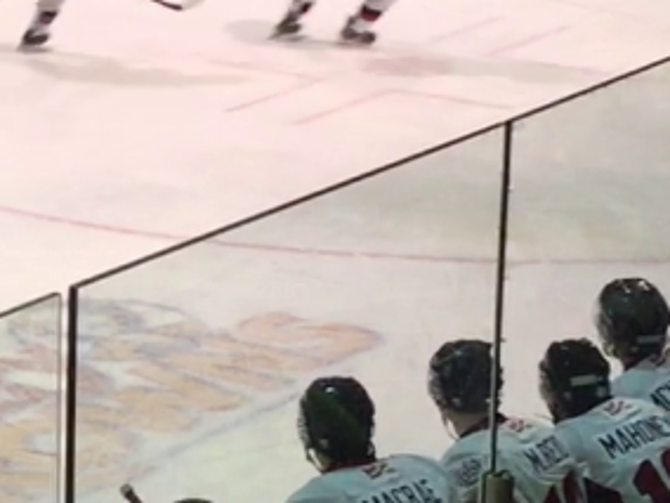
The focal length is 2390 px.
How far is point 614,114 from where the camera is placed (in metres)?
3.59

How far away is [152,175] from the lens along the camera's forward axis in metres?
8.70

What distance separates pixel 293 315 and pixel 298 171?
222 inches

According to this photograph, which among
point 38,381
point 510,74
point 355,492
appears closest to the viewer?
point 38,381

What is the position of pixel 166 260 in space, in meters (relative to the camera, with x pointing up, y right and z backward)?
(-0.01, -0.21, -2.97)

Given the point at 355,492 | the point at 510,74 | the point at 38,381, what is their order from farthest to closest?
the point at 510,74 > the point at 355,492 > the point at 38,381

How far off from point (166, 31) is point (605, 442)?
7.51 metres

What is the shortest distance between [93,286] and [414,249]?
55cm

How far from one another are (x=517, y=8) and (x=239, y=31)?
1471 millimetres

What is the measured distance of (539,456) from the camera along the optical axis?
3660 millimetres

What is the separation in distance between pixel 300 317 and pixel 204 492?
0.31m

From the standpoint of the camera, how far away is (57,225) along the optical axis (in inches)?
317

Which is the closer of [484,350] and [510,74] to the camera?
[484,350]

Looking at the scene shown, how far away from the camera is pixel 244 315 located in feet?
10.2

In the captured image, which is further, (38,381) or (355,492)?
(355,492)

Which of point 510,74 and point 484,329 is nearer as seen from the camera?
point 484,329

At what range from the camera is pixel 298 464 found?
138 inches

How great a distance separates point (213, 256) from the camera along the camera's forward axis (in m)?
3.02

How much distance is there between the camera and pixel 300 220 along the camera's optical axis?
3.08m

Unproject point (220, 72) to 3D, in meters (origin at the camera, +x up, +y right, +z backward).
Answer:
(0.78, -0.50, -10.36)

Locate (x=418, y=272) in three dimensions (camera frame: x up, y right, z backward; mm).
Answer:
(-30, 117, -3375)

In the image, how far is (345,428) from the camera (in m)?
3.45

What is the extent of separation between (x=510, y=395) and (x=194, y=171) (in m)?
5.26
